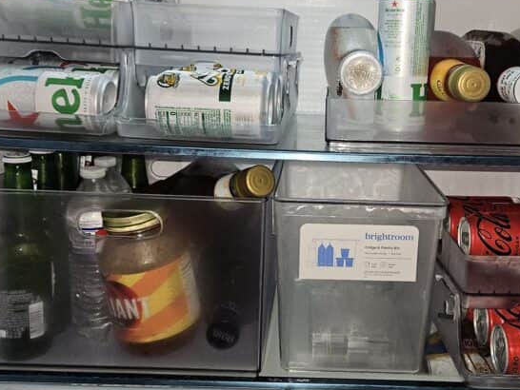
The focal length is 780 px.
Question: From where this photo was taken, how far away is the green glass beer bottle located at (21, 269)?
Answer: Roughly 77.3 cm.

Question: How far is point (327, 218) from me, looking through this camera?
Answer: Close to 74.3 cm.

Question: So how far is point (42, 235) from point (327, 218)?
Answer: Best guess: 28.1 cm.

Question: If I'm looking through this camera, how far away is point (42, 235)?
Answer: 76.9 cm from the camera.

